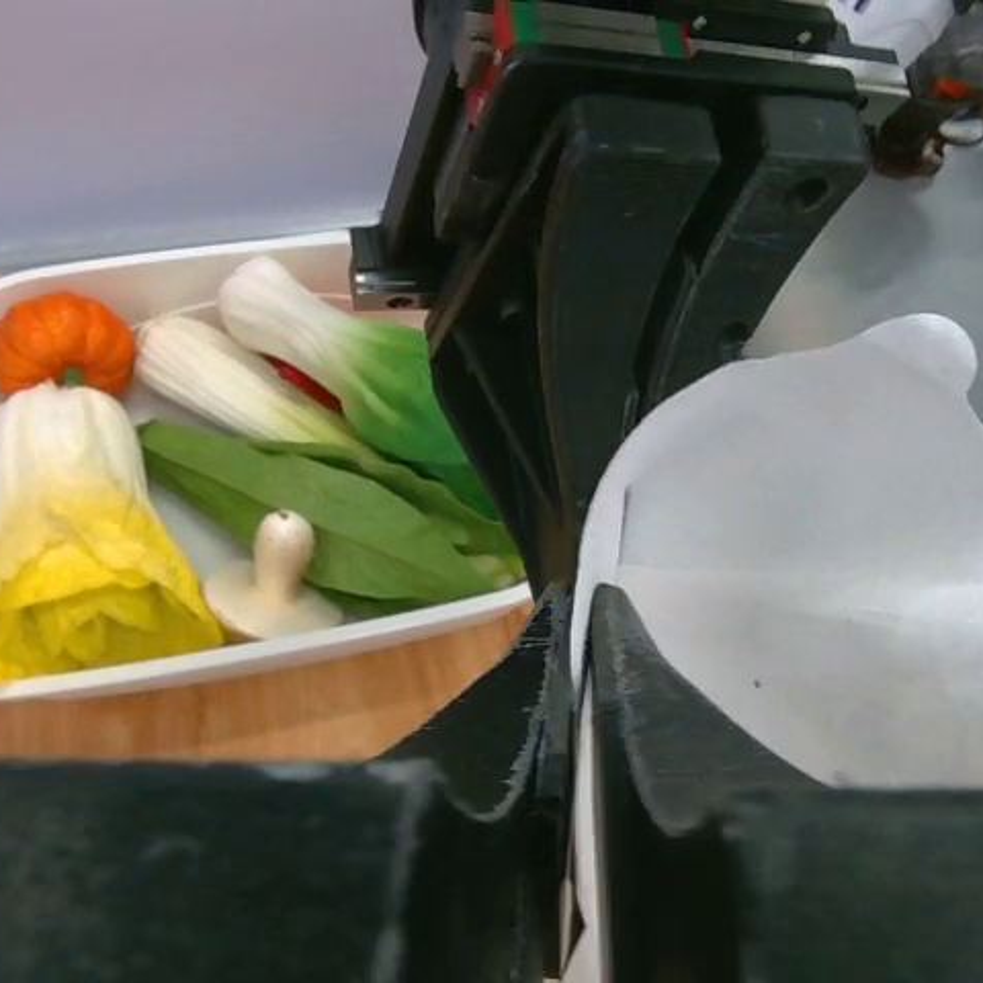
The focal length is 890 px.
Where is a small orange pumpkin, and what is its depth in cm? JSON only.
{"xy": [60, 338], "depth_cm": 51.8}
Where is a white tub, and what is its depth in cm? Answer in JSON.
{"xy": [150, 285], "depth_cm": 55.9}
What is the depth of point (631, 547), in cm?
16.6
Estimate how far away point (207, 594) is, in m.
0.473
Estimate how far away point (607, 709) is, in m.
0.092
